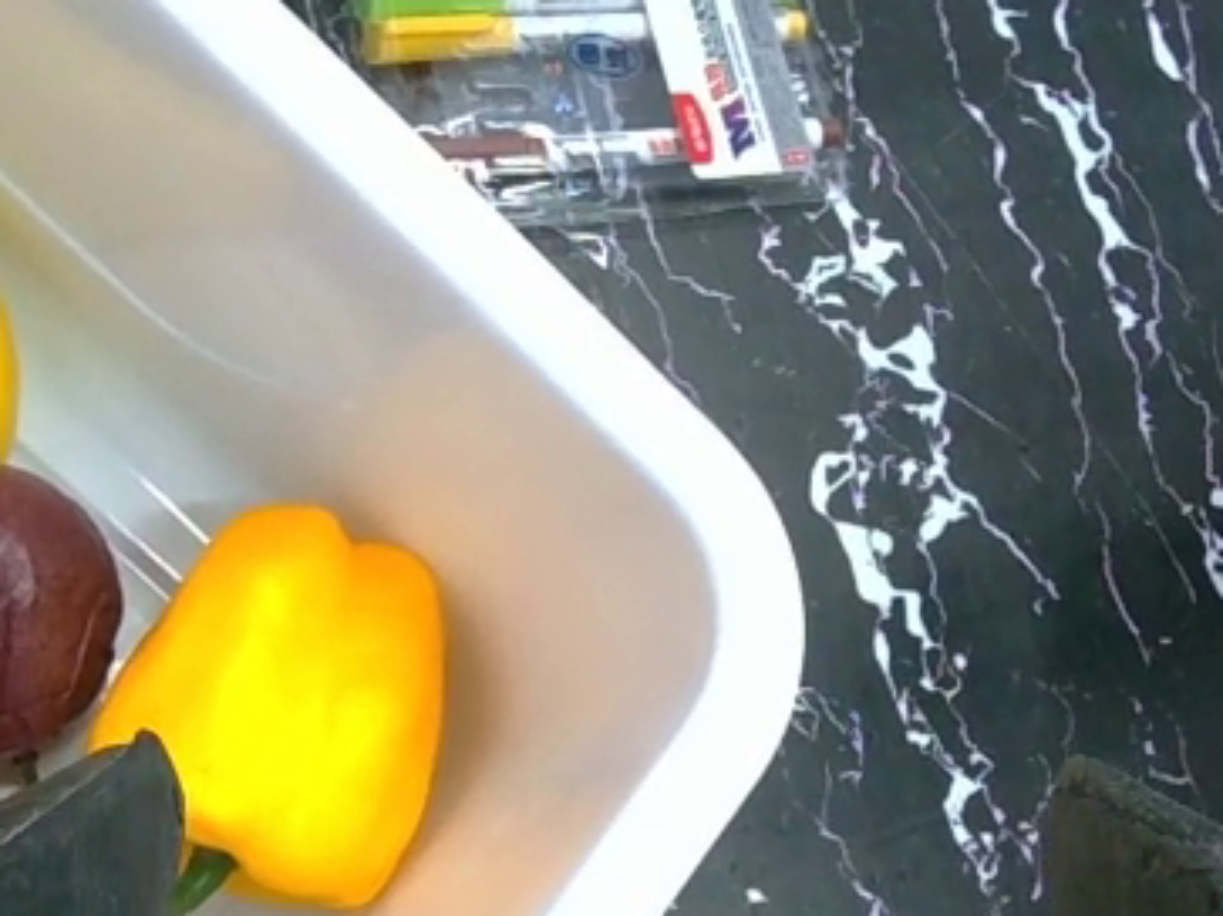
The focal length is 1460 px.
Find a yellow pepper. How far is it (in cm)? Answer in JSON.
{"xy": [294, 698], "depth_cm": 29.8}
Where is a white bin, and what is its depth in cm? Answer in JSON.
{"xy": [567, 412], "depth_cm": 25.2}
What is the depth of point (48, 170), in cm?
31.2
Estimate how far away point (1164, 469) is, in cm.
48.1
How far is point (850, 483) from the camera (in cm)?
43.6
